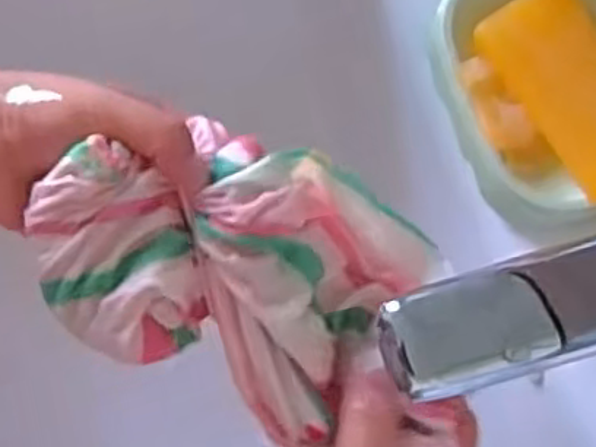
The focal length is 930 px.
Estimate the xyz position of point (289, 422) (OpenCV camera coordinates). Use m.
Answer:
(-0.004, 0.091, 0.424)

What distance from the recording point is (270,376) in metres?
0.416

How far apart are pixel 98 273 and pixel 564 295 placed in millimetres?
283

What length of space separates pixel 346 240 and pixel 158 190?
0.091 m

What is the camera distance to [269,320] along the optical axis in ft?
1.320

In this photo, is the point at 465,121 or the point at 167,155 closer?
the point at 167,155

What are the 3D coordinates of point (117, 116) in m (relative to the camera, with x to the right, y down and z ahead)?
(-0.076, -0.045, 0.389)

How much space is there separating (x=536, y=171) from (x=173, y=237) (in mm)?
175

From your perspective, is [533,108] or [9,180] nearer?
[9,180]

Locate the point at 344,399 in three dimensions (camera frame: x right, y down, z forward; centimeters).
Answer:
(2.0, 7.7, 40.6)

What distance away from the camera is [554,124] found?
44.3 centimetres

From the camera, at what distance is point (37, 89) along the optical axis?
400 mm

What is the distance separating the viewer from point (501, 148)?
43.5 cm

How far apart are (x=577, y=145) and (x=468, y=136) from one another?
5.1cm

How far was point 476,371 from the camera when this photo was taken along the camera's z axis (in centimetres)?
31.1

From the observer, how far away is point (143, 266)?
0.391 m

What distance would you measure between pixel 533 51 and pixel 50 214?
0.236m

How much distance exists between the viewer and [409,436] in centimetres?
40.9

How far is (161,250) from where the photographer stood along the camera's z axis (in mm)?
397

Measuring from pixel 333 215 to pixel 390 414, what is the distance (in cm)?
9.2

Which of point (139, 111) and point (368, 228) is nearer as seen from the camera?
point (139, 111)
